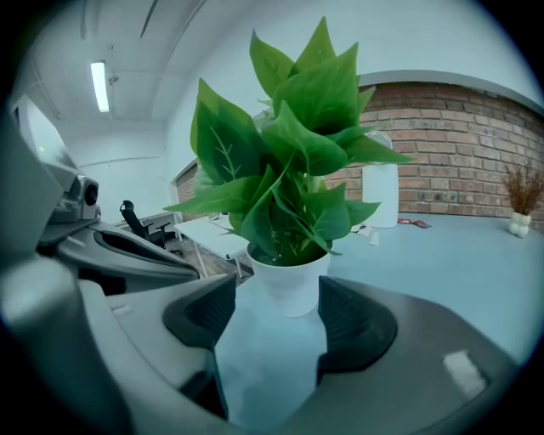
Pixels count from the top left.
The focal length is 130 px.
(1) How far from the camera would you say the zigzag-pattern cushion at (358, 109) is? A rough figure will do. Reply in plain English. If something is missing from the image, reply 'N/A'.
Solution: N/A
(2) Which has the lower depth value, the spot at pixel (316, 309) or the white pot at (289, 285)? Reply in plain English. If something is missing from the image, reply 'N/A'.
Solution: The white pot at (289, 285), I think.
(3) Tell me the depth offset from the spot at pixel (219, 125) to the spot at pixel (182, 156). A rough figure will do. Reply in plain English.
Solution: The gap is 1564 mm.
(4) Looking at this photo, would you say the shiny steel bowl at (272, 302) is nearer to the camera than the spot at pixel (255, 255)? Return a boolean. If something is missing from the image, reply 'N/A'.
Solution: N/A
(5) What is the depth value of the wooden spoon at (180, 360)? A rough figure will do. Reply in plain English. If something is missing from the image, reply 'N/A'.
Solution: N/A
